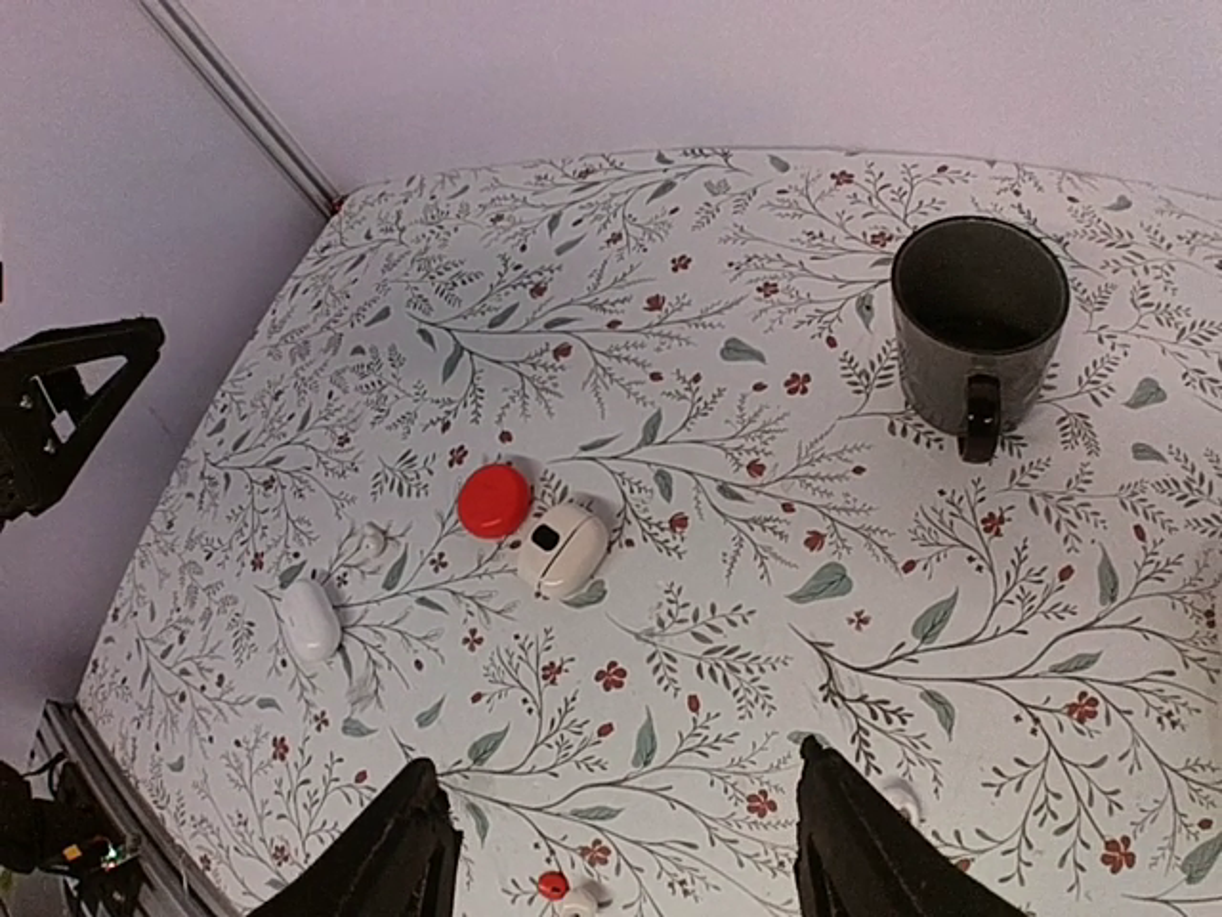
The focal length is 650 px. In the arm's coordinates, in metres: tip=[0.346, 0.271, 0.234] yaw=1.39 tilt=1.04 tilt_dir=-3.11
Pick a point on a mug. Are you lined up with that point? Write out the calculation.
Mug: at (978, 285)
Going straight down, the gripper lands at: (788, 798)
Error right in the image ~ 0.151 m
Error up in the image ~ 0.233 m
Image right, in the arm's axes = (cos(yaw), sin(yaw)) = (cos(1.39), sin(1.39)) = (0.180, 0.984)
Image up, in the arm's axes = (-sin(yaw), cos(yaw)) = (-0.984, 0.180)
Move = error right * image right + error up * image up = 0.151 * (0.180, 0.984) + 0.233 * (-0.984, 0.180) = (-0.202, 0.191) m
New position = tip + move = (0.346, 0.271) + (-0.202, 0.191) = (0.144, 0.462) m
Distance to move = sqrt((-0.202)**2 + 0.191**2) = 0.278 m
Lined up (within 0.02 m)? 0.278 >= 0.02, so no
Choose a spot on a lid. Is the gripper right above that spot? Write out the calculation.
Lid: at (493, 497)
Going straight down, the gripper lands at: (788, 798)
Error right in the image ~ -0.155 m
Error up in the image ~ 0.185 m
Image right, in the arm's axes = (cos(yaw), sin(yaw)) = (cos(1.39), sin(1.39)) = (0.180, 0.984)
Image up, in the arm's axes = (-sin(yaw), cos(yaw)) = (-0.984, 0.180)
Move = error right * image right + error up * image up = -0.155 * (0.180, 0.984) + 0.185 * (-0.984, 0.180) = (-0.210, -0.119) m
New position = tip + move = (0.346, 0.271) + (-0.210, -0.119) = (0.136, 0.152) m
Distance to move = sqrt((-0.210)**2 + (-0.119)**2) = 0.241 m
Lined up (within 0.02 m)? 0.241 >= 0.02, so no
